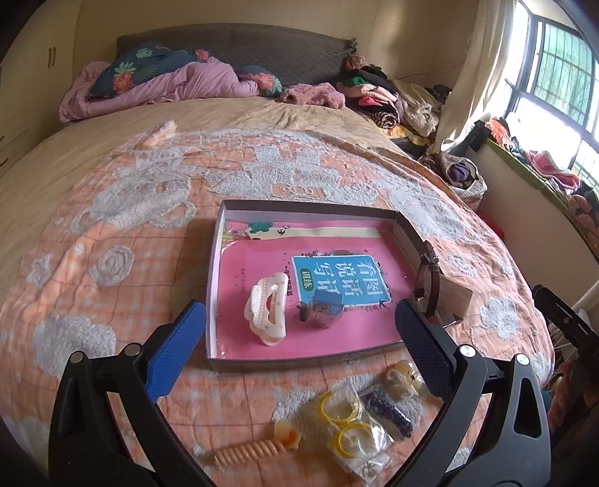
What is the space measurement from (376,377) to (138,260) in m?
0.322

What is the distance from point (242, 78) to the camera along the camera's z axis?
114.6cm

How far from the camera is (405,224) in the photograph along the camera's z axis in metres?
0.373

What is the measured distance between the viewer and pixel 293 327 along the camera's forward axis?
23.6 cm

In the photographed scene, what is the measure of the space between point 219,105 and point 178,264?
3.427ft

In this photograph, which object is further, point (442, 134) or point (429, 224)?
point (442, 134)

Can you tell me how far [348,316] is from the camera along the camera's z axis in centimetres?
25.5

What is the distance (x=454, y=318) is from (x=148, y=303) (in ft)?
1.218

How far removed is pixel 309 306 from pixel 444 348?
6.52 inches

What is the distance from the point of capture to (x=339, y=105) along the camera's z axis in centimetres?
125.9

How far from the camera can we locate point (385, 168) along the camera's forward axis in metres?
0.653

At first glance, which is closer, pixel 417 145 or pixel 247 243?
pixel 247 243

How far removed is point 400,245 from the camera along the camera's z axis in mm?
374

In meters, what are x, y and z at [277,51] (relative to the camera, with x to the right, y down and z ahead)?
(-0.181, -1.558, 1.403)

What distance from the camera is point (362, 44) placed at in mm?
1536

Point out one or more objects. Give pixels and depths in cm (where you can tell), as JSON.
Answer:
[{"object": "shallow box", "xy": [214, 284], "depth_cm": 23.7}, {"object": "peach spiral clip", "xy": [254, 447]}, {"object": "quilt", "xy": [112, 300], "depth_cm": 20.5}, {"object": "brown watch", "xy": [435, 274], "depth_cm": 25.3}, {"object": "purple blanket", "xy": [168, 85], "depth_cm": 94.1}, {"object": "small blue-topped packet", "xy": [323, 308], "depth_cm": 21.7}]

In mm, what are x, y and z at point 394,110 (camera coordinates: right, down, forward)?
(692, -961, 1381)

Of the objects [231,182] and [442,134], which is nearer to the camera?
[231,182]
